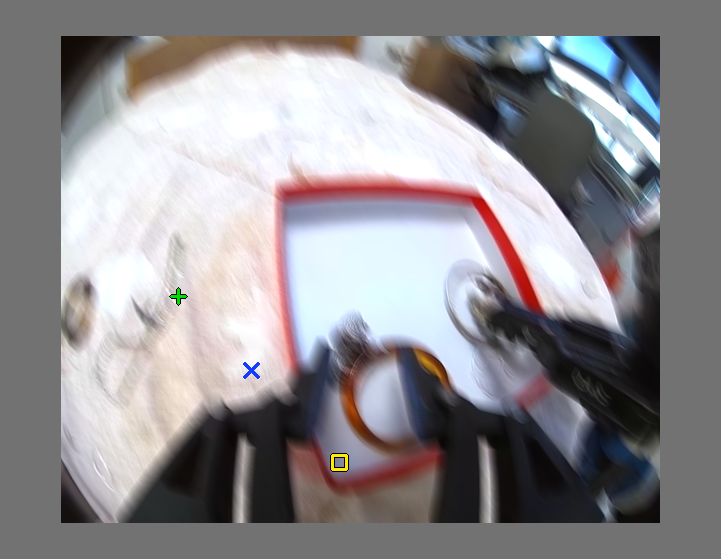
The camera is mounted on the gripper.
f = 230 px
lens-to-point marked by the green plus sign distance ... 13.3 cm
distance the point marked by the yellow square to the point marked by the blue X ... 8.0 cm
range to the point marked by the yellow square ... 11.2 cm
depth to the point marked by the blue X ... 12.7 cm
